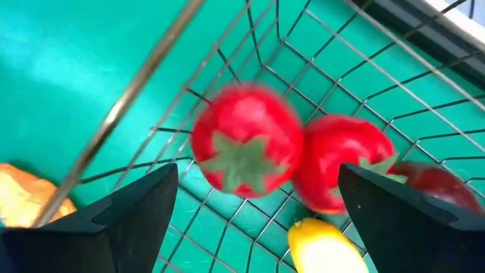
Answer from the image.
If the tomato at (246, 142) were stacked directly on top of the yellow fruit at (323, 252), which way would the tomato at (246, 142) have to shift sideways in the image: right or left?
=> Right
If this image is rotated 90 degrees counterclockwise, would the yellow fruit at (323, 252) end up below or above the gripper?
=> Above
